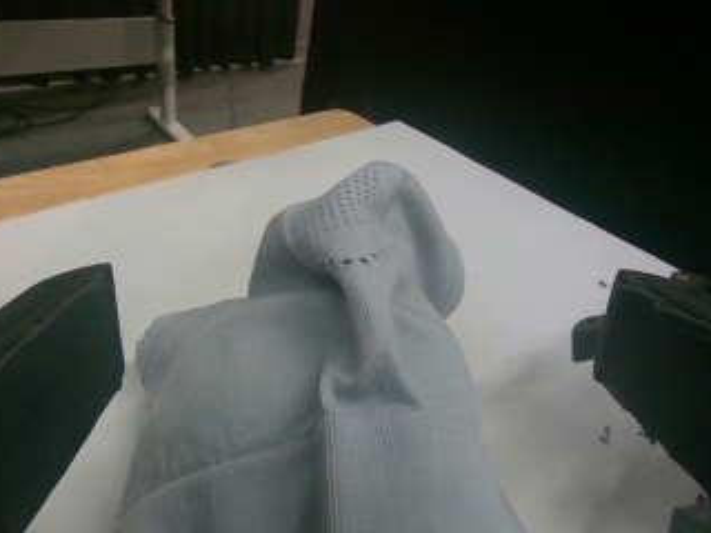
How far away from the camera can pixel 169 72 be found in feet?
5.39

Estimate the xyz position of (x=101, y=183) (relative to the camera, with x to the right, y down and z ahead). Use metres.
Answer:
(-0.241, -0.079, 0.438)

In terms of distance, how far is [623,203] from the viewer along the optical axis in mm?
759

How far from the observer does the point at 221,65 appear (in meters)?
2.32

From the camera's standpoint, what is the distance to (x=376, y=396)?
139 millimetres

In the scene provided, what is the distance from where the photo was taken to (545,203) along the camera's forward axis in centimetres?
53.7

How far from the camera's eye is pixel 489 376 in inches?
12.89

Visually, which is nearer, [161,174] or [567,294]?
[567,294]

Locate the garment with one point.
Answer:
(332, 367)

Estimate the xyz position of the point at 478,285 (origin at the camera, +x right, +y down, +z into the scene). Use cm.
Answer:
(9.9, 1.5, 40.1)

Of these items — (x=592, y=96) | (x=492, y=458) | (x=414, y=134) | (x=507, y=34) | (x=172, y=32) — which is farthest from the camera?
(x=172, y=32)

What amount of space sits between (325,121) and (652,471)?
51.6 cm

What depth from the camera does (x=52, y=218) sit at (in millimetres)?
355

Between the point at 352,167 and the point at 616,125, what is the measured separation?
466 mm

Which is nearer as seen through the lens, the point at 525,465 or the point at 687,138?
the point at 525,465

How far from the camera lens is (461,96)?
3.306ft

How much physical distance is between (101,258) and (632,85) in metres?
0.74

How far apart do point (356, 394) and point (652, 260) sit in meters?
0.45
